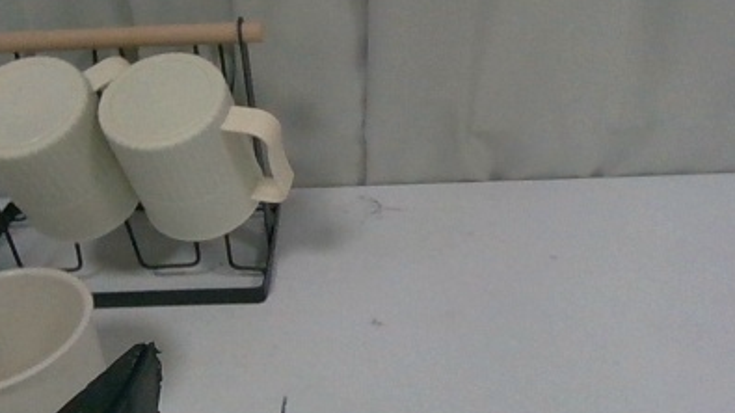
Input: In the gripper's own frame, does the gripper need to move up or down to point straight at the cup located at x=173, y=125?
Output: Down.
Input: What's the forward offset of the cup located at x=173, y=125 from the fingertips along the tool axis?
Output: About 297mm.
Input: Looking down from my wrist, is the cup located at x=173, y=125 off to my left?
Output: Yes.
